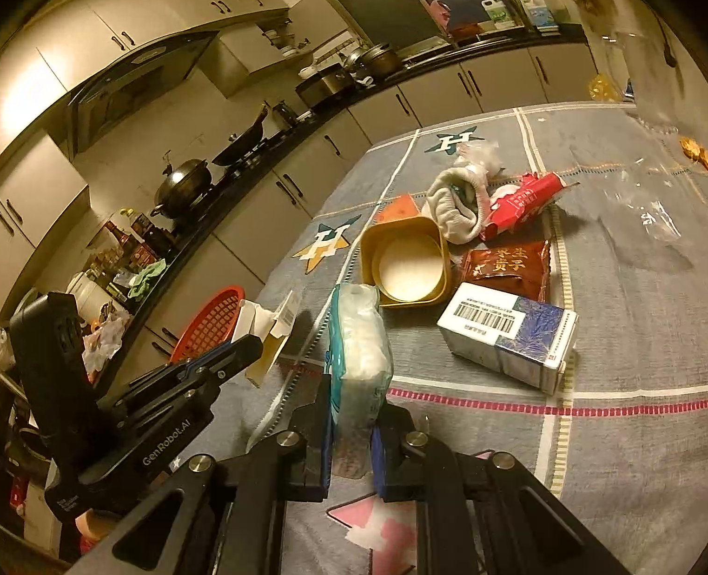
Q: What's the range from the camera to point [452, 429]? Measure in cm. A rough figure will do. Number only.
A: 14
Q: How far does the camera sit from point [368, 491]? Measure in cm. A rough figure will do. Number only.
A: 14
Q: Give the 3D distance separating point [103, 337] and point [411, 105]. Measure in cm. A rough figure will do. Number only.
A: 170
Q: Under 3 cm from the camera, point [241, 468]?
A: No.
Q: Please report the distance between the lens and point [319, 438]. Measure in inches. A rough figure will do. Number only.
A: 3
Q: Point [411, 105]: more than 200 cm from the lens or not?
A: No.
